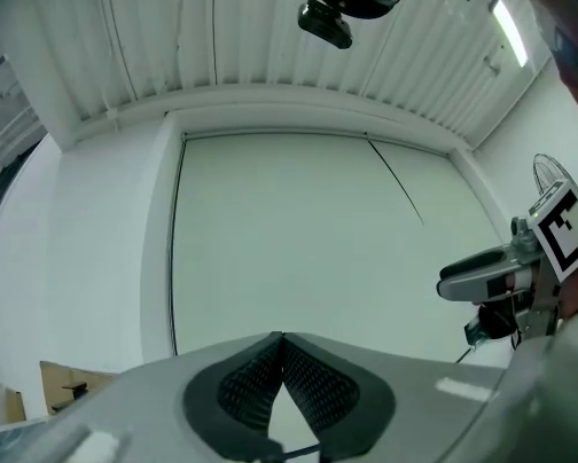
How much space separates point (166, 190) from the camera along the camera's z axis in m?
0.836

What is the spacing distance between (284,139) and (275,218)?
2.645ft

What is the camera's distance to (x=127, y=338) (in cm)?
37.7

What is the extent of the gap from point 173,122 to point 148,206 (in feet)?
2.652

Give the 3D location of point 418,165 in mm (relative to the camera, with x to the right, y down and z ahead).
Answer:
(1428, -756, 1648)

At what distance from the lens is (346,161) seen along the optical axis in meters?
1.359

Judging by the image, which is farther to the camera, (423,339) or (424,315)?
(424,315)

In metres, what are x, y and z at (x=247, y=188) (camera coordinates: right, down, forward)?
(-0.254, -0.267, 1.035)

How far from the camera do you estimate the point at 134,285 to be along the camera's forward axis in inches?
18.56

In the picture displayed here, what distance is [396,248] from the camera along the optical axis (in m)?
1.015

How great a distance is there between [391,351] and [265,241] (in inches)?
34.68

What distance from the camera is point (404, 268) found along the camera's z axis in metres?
0.953

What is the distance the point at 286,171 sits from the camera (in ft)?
3.827

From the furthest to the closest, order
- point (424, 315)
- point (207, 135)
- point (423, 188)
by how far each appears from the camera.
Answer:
point (423, 188)
point (207, 135)
point (424, 315)

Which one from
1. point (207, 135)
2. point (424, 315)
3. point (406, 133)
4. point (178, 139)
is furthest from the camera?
point (406, 133)

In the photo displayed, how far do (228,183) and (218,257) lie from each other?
1.600ft

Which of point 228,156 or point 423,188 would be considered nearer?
point 228,156

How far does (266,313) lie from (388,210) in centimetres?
107.2

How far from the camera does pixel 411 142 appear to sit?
1.840 m

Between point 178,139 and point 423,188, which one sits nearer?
point 178,139

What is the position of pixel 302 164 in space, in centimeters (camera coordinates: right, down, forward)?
(9.8, -49.0, 123.0)

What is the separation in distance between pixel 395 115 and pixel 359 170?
43.57 inches

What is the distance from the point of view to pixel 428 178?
1.571 metres
